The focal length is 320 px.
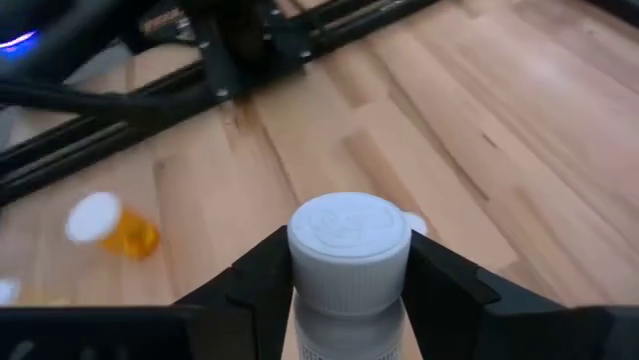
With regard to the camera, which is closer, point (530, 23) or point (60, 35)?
point (530, 23)

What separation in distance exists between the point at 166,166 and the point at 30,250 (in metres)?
0.169

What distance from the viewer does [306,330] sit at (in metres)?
0.093

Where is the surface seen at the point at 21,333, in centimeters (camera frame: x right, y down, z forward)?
(-3.2, 1.6, 3.5)

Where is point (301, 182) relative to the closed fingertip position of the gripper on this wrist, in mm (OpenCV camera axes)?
(-25, -19, 210)

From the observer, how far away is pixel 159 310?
0.114 feet

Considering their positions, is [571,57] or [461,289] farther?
[571,57]

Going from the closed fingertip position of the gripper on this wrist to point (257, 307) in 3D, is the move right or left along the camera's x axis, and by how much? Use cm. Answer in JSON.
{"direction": "left", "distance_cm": 2.2}

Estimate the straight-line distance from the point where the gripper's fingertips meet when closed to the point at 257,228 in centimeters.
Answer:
20.7

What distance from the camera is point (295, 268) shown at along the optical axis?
0.286 feet

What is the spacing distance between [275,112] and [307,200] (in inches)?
4.91

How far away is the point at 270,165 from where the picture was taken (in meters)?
0.338

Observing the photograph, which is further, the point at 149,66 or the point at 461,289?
the point at 149,66

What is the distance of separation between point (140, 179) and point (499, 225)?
36.7 centimetres

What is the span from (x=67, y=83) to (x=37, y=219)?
0.795ft

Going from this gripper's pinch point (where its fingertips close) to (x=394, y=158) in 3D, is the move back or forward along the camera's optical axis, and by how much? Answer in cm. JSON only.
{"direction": "forward", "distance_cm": 20.2}

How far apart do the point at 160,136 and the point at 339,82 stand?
8.96 inches

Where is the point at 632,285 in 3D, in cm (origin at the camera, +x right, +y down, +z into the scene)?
(21.9, 7.0, 22.1)

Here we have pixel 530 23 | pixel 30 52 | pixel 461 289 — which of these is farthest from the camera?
pixel 30 52

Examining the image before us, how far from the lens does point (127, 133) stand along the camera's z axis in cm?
38.7

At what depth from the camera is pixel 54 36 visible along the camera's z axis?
0.442 metres

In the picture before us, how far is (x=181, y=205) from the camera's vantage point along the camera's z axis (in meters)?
0.336

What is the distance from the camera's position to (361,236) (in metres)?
0.083

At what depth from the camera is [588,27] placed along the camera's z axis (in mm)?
341

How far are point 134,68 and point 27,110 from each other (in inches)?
6.60

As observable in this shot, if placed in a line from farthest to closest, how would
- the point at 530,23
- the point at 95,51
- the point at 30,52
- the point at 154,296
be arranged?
the point at 95,51 → the point at 30,52 → the point at 530,23 → the point at 154,296

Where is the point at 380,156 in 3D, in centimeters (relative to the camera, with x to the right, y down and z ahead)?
(6.3, -2.6, 31.5)
